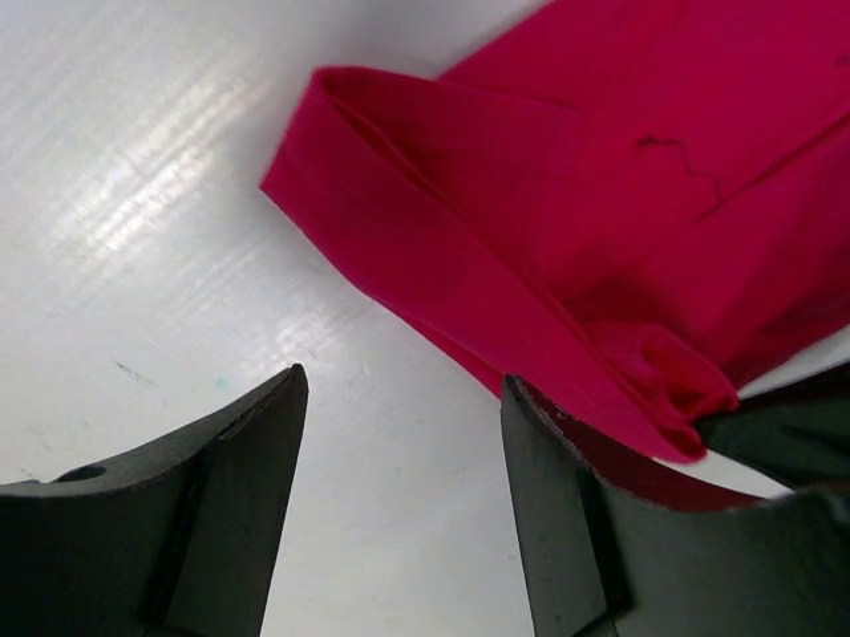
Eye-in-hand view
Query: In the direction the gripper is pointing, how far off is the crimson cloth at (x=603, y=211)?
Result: About 9.0 cm
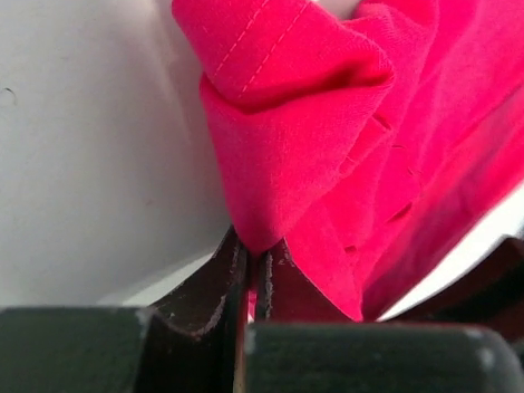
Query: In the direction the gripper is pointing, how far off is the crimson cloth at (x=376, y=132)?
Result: About 2.3 cm
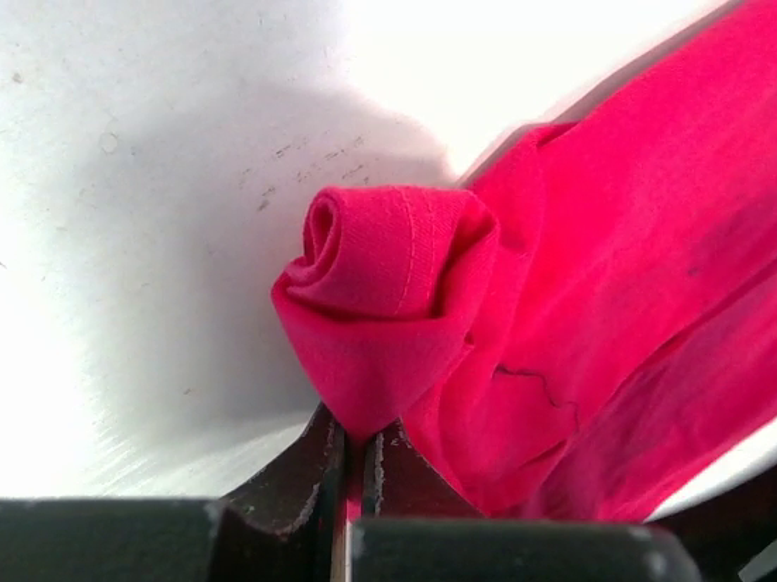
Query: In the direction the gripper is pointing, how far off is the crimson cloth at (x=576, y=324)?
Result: About 3.4 cm
